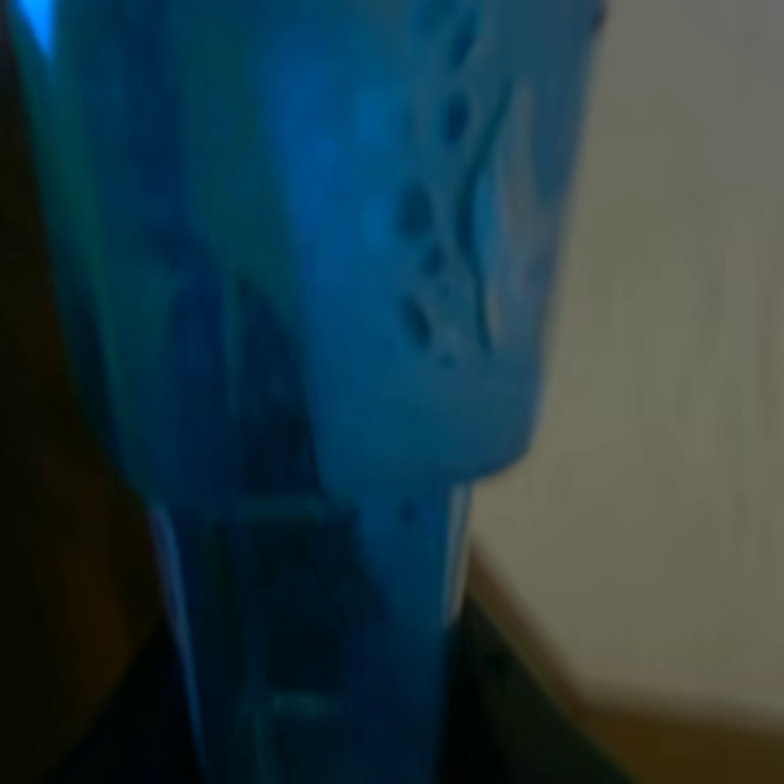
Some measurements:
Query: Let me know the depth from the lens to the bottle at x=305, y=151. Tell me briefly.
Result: That's 5.9 cm.
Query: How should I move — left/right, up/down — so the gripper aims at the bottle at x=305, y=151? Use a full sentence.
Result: The offset is 0.1 cm to the right and 6.5 cm up.
